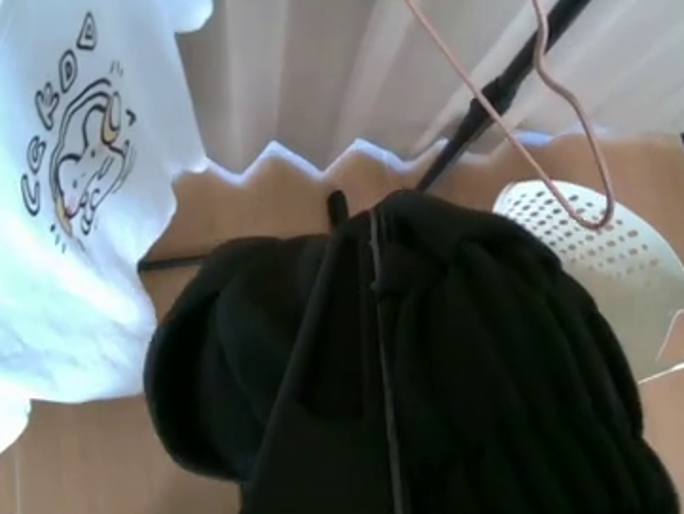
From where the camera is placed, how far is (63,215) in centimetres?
59.2

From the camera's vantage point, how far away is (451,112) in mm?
1295

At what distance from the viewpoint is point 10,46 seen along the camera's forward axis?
408 millimetres

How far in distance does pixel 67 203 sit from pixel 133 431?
0.777 meters

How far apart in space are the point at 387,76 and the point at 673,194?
939 mm

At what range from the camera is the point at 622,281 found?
1304mm

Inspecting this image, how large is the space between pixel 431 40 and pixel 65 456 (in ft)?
3.413

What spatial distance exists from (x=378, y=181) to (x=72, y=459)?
885mm

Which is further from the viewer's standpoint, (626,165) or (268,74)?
(626,165)

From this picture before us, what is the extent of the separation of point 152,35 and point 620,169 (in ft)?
4.435

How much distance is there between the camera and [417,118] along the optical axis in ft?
4.237

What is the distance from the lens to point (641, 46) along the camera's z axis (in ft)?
3.742

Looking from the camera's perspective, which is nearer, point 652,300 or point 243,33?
point 243,33

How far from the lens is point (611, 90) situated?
52.00 inches

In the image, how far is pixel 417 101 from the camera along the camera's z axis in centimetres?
123.3

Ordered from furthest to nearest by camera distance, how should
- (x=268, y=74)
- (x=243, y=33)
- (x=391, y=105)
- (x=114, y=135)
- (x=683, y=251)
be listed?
(x=683, y=251)
(x=391, y=105)
(x=268, y=74)
(x=243, y=33)
(x=114, y=135)

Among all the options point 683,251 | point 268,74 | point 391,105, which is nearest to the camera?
point 268,74

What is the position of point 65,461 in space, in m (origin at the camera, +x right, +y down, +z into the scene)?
(-0.539, 0.399, 1.209)

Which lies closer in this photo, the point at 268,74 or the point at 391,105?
the point at 268,74

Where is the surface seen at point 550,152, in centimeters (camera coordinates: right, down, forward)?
(53.9, -27.0, 158.8)

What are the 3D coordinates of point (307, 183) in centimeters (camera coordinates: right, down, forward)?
(-7.8, -17.4, 145.0)

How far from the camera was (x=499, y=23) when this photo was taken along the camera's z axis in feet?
3.182

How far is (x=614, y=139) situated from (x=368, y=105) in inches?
30.74
